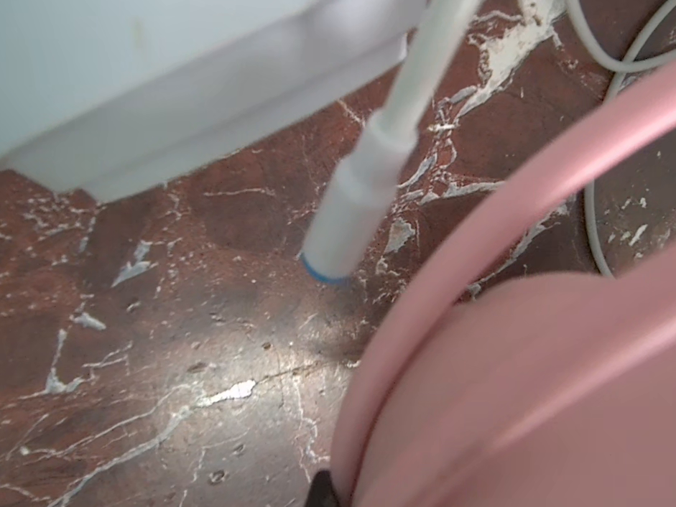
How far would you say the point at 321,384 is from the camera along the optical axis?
193 mm

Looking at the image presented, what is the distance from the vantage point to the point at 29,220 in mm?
144

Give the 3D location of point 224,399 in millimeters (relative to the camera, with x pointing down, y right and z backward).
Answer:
(49, -41, -182)

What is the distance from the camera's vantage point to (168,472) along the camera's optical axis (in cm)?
18.3

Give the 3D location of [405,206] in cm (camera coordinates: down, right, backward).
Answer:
(-1.7, 2.6, -18.3)

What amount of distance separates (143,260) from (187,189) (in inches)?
1.01

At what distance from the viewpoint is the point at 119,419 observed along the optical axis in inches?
6.74

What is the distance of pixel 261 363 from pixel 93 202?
7.8 centimetres

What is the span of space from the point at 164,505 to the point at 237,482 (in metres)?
0.03

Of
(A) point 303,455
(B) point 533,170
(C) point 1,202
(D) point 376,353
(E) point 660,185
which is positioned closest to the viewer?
(B) point 533,170

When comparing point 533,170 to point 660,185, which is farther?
point 660,185

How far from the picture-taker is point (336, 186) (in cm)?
6.5

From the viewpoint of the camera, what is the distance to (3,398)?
15.7 centimetres

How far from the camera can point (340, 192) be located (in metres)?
0.07

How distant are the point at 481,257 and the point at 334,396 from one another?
0.14 m

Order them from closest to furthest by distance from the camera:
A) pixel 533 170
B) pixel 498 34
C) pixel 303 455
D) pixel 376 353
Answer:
pixel 533 170 < pixel 376 353 < pixel 498 34 < pixel 303 455

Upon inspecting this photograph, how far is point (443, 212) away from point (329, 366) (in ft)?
0.23

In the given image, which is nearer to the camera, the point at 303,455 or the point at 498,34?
the point at 498,34

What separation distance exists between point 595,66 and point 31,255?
0.706 feet

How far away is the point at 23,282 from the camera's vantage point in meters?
0.15

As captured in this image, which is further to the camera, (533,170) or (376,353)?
(376,353)

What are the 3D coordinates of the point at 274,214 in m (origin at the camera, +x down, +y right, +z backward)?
(-0.013, -0.022, -0.167)

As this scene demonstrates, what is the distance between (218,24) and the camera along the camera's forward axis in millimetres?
55
